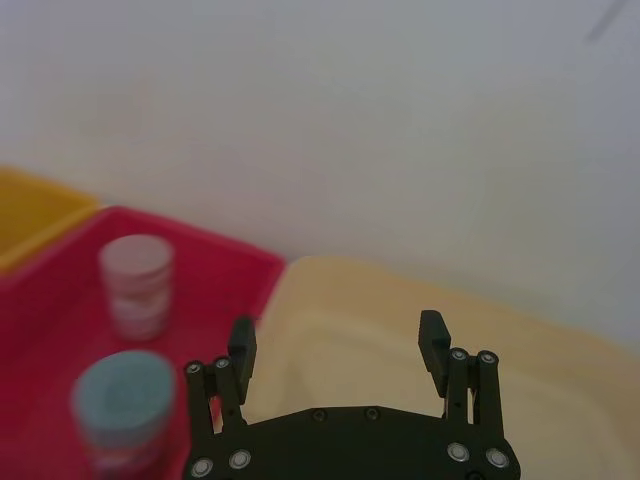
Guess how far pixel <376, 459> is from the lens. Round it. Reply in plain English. I'd say 10 cm.
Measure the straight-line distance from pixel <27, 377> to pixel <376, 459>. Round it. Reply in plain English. Roughly 30 cm in a straight line.
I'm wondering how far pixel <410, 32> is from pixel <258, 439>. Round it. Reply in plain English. Best guess: 34 cm.
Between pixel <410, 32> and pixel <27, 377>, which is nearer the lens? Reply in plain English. It looks like pixel <27, 377> is nearer.
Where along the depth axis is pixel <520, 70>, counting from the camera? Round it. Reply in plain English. That's 34 cm.
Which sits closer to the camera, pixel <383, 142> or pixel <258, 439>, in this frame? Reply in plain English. Pixel <258, 439> sits closer.
